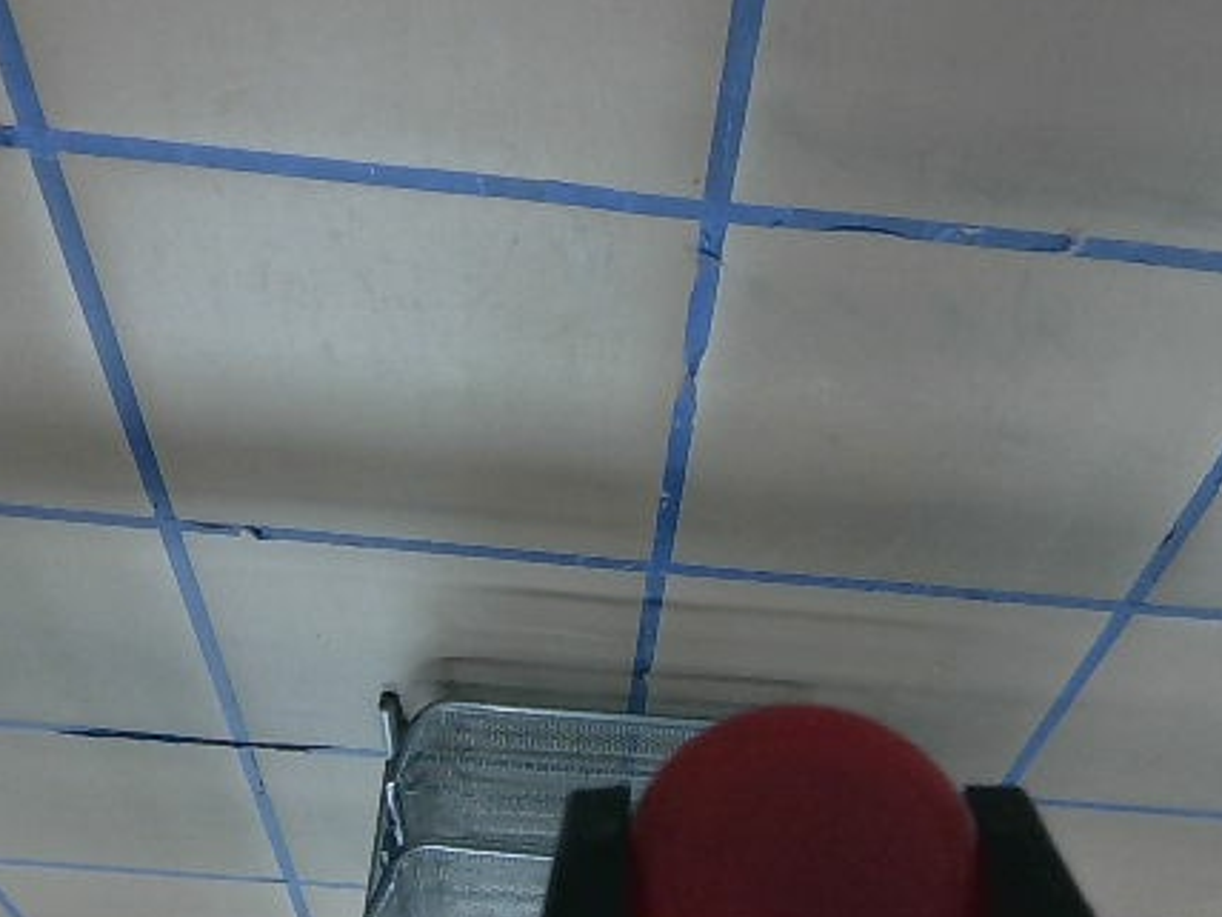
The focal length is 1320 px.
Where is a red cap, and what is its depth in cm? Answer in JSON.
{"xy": [806, 869], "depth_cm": 13.1}
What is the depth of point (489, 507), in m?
0.63
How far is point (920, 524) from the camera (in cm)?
62.5
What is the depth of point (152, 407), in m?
0.58
